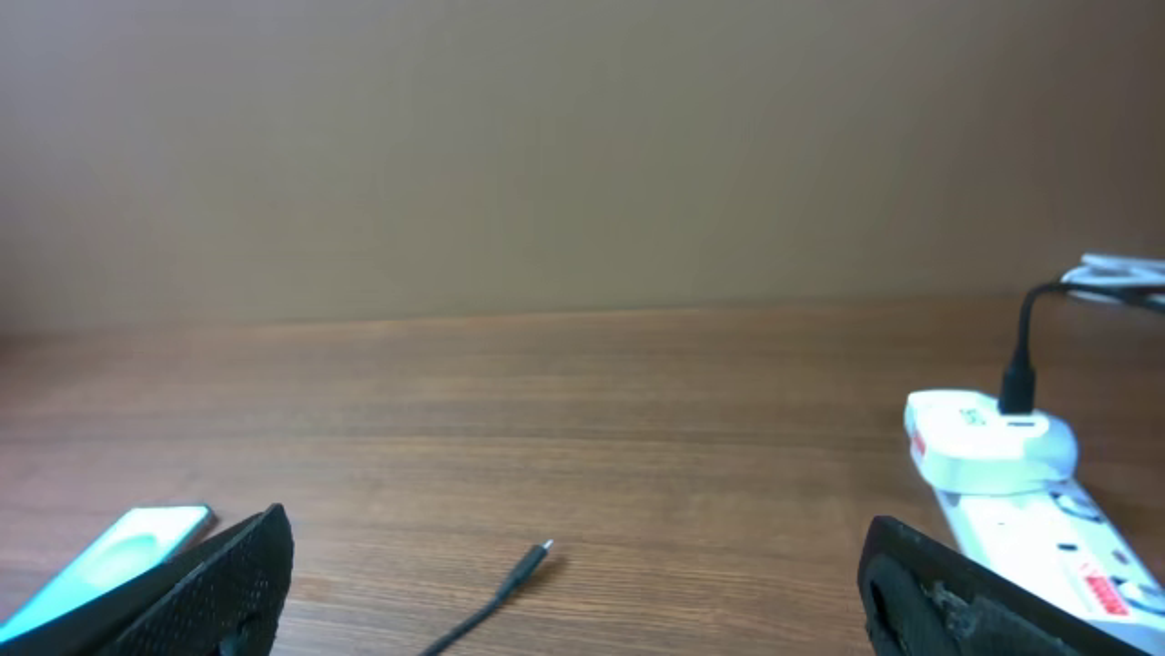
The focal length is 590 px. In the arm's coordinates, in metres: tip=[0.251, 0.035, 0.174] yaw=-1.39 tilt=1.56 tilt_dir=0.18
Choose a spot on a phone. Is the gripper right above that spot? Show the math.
Phone: pixel (148, 536)
Where the gripper would land: below the picture
Error right in the picture ≈ -0.310 m
Error up in the picture ≈ 0.218 m
Picture right, in the arm's axes = (cos(yaw), sin(yaw)) = (cos(-1.39), sin(-1.39)) = (0.180, -0.984)
Picture up, in the arm's axes = (-sin(yaw), cos(yaw)) = (0.984, 0.180)
Move = error right × picture right + error up × picture up = -0.310 × (0.180, -0.984) + 0.218 × (0.984, 0.180) = (0.159, 0.344) m
New position = tip + move = (0.251, 0.035) + (0.159, 0.344) = (0.410, 0.379) m
Distance to move = √(0.159² + 0.344²) = 0.379 m
Lined up (within 0.02 m)? 0.379 ≥ 0.02, so no
